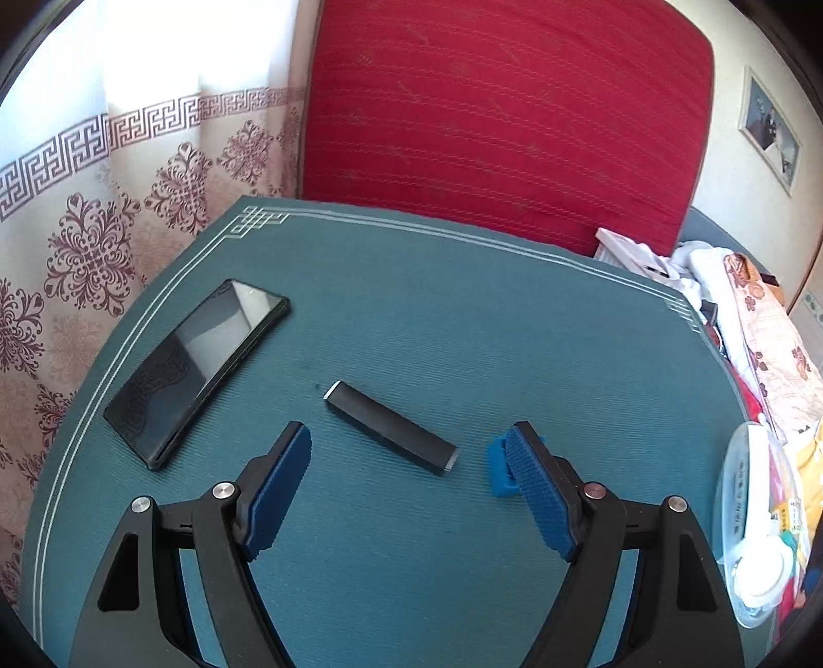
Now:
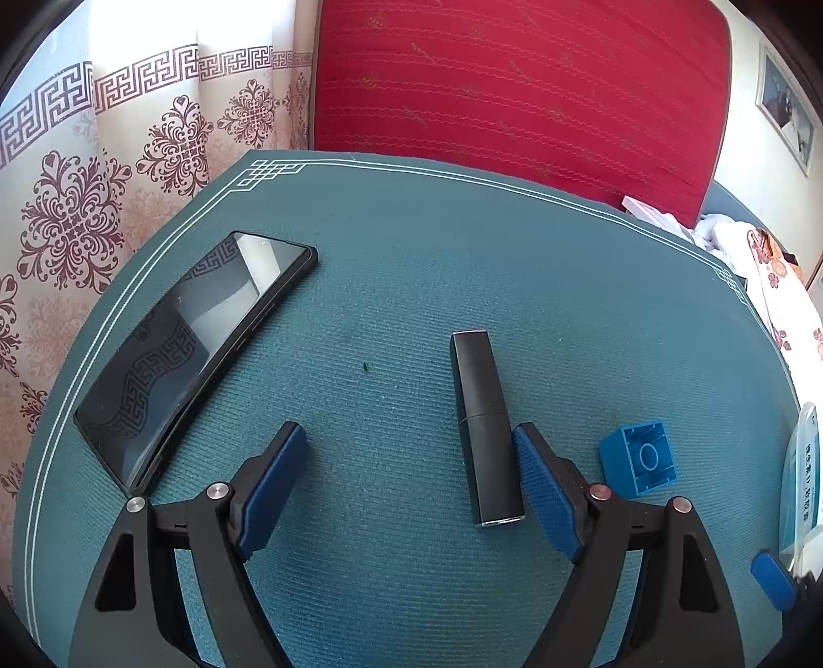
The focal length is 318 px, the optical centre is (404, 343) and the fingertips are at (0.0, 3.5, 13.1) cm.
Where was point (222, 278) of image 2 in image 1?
[216, 306]
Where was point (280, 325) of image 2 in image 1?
[260, 358]
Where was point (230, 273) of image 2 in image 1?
[223, 303]
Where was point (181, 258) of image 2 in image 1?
[187, 297]
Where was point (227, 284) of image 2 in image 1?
[219, 312]
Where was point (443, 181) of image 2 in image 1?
[404, 234]
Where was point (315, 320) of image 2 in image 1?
[286, 353]
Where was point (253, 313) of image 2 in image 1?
[245, 343]
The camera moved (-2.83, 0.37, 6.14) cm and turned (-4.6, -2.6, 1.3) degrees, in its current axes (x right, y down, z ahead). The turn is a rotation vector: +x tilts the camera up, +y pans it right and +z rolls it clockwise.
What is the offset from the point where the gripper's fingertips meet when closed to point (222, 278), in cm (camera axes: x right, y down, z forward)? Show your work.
Match in image 1: (216, 306)
Lens distortion: too large to triangulate
Depth by eye ≈ 15.5 cm
Right of the camera ≈ -10.3 cm
Down from the camera ≈ -3.7 cm
From the fingertips = (right, down, depth) - fingertips = (-10.3, -3.7, 15.5) - (0.0, 3.5, 13.1) = (-10.3, -7.2, 2.4) cm
Between the fingers? no
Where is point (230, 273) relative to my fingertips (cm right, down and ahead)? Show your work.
Match in image 1: (223, 303)
Lens distortion: too large to triangulate
Depth by eye ≈ 15.7 cm
Right of the camera ≈ -9.9 cm
Down from the camera ≈ -4.0 cm
From the fingertips = (right, down, depth) - fingertips = (-9.9, -4.0, 15.7) - (0.0, 3.5, 13.1) = (-9.9, -7.5, 2.6) cm
Between the fingers? no
